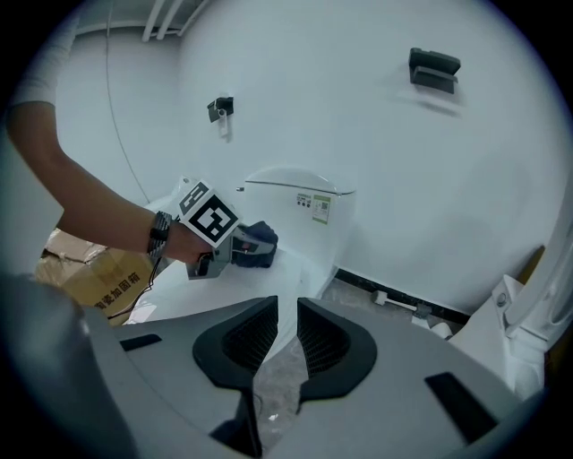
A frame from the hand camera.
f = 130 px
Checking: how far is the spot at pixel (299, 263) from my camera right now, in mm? 329 millimetres.
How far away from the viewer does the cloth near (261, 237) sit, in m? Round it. That's 0.28 metres.
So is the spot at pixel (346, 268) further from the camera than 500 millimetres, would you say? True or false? True.
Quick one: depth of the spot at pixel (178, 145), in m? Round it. About 1.13 metres.
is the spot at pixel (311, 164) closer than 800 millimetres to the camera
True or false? True.
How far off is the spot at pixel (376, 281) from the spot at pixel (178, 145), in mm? Best guess: 2244 millimetres.
